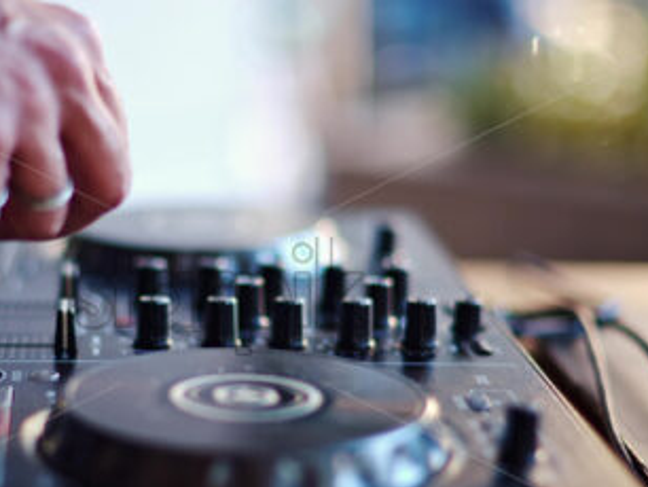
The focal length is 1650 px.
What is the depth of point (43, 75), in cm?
63.7
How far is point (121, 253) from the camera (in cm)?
78.8
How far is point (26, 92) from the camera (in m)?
0.623
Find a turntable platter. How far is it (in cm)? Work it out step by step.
Location: (244, 430)
Edges: (49, 426), (435, 439)
Apparent size = sqrt((435 - 49)^2 + (439 - 426)^2) = 386 px
Actual size ≈ 12.2 cm
Depth = focal length * actual size / apparent size = 1650 * 12.2 / 386 = 52.2 cm
